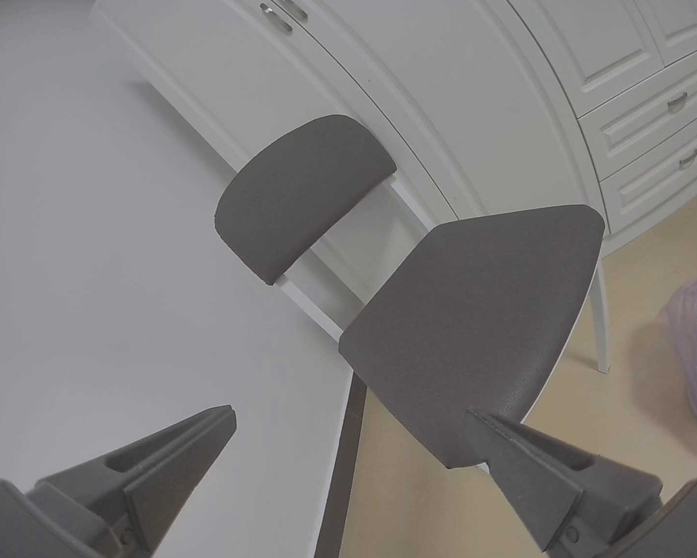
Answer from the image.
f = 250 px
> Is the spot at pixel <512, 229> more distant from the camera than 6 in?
Yep.
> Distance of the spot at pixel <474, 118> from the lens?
Roughly 19.0 in from the viewpoint.
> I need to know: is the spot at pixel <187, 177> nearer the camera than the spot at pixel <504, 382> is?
Nope.
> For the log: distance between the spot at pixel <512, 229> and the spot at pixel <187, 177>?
Around 39.3 in, point to point.
